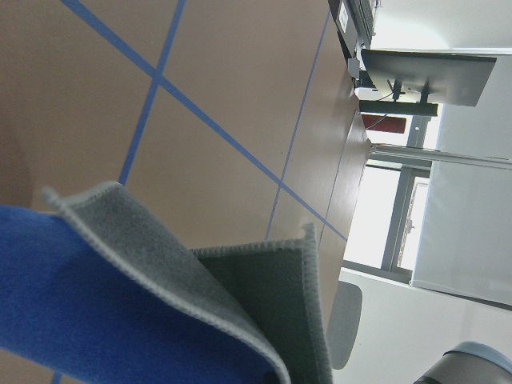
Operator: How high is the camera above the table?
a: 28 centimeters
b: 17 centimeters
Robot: a: 28 centimeters
